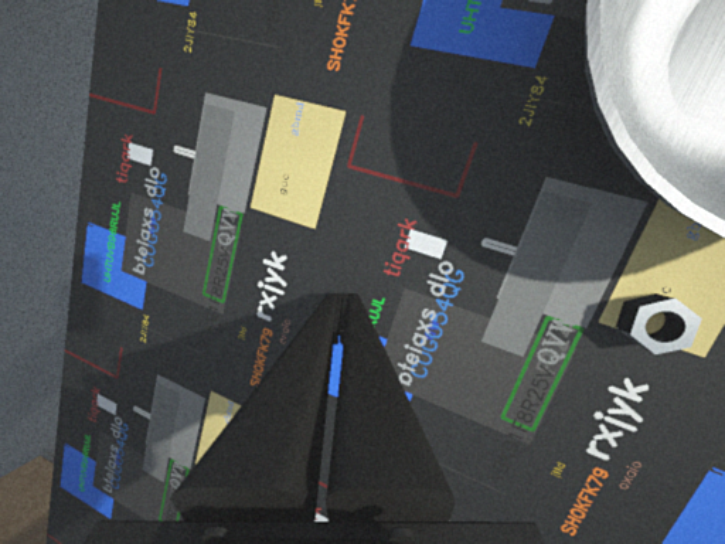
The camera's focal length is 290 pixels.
| the nut side relative to gripper (left/right) | right |
| the spot at pixel (465, 108) side relative to gripper (left/right) | right |
| the spot at pixel (496, 63) side relative to gripper (left/right) | right |
| the spot at pixel (146, 3) side relative to gripper (left/right) | left |
| the spot at pixel (496, 63) forward distance from tips along the gripper's axis (m) | 0.03 |
| the spot at pixel (146, 3) depth along approach from the gripper tips (m) | 0.09 |
